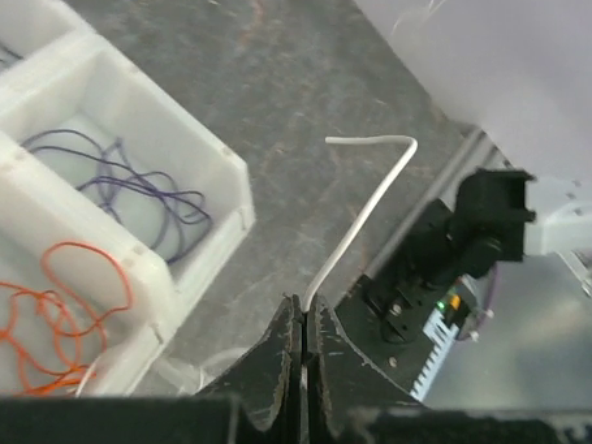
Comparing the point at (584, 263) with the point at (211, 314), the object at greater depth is the point at (584, 263).
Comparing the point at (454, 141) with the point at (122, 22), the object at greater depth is the point at (454, 141).
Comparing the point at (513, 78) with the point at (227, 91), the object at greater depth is the point at (513, 78).
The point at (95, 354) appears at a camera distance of 35.3 centimeters.
